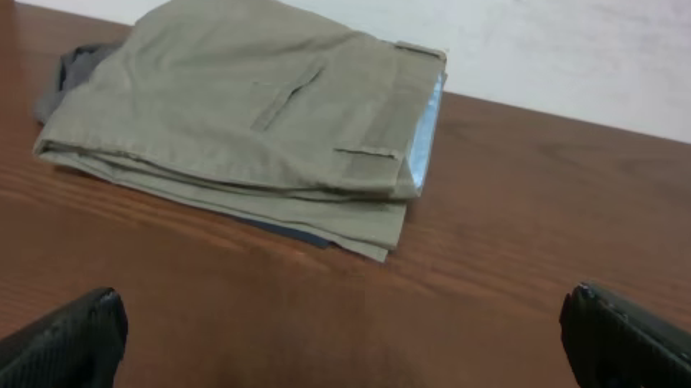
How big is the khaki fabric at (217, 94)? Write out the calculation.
True size ~ 26.1 cm
Opposite edges: (105, 61), (407, 150)
Size in the image = sqrt((407 - 105)**2 + (150 - 61)**2) = 315 px
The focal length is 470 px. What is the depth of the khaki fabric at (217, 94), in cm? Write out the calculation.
Depth = focal length * true size / size in the image = 470 * 26.1 / 315 = 38.9 cm
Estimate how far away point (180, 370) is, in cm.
24.5
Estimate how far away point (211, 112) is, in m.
0.36
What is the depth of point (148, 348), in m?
0.25
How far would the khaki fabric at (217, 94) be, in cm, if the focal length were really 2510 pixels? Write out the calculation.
Depth = focal length * true size / size in the image = 2510 * 26.1 / 315 = 208.0 cm
